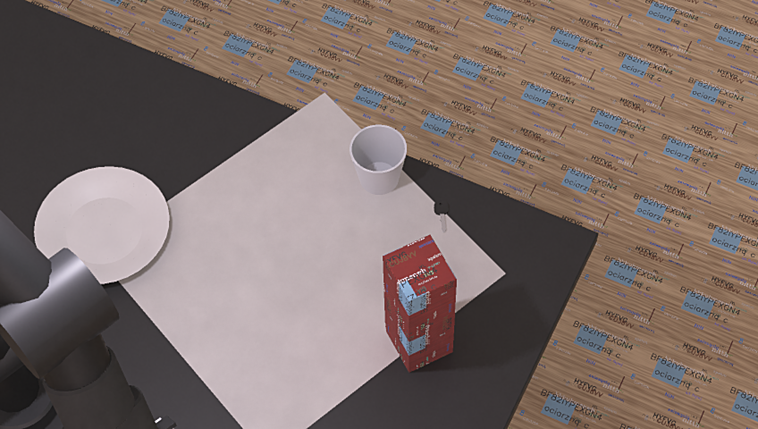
Operator: Which of the two, the key at <442, 212> or the box at <419, 302>, is further from the camera?
Robot: the key
Operator: What is the depth value of the plate at <105, 221>? (in cm) Say it as you would aloud.
Robot: two hundred ten centimetres
Operator: Estimate the camera's range to the cup at <378, 157>. (in cm) Say it as you would aloud.
Robot: two hundred fourteen centimetres
Operator: Does pixel <407, 133> appear deeper in the image than pixel <89, 231>?
Robot: yes
Operator: Which is closest to the camera between pixel <136, 398> and pixel <14, 362>?
Robot: pixel <136, 398>
Operator: Please determine how far apart the cup at <378, 157> and the box at <419, 302> are. (in cm) Say it as you would aloud.
Robot: thirty-eight centimetres
Operator: At what distance from the camera does pixel <703, 18> appear? (in cm) Say it as you would aloud.
Robot: three hundred eight centimetres
